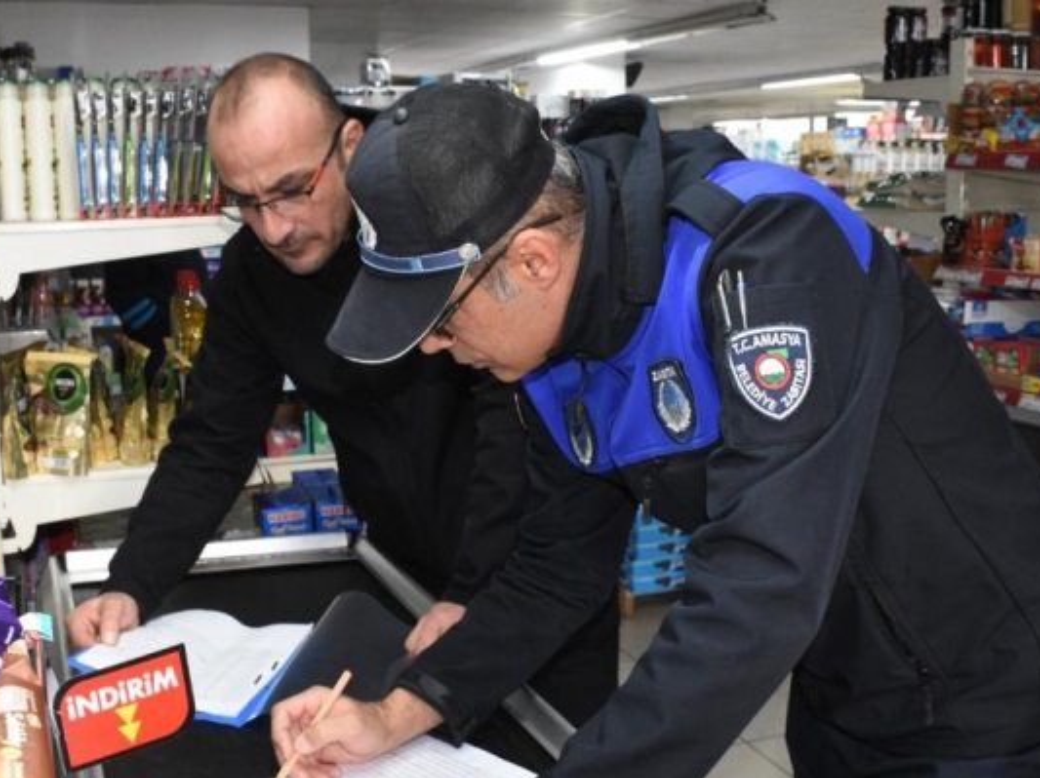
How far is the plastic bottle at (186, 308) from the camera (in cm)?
373.7
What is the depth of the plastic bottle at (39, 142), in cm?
317.2
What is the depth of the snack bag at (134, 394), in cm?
342.4
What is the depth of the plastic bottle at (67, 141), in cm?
319.5
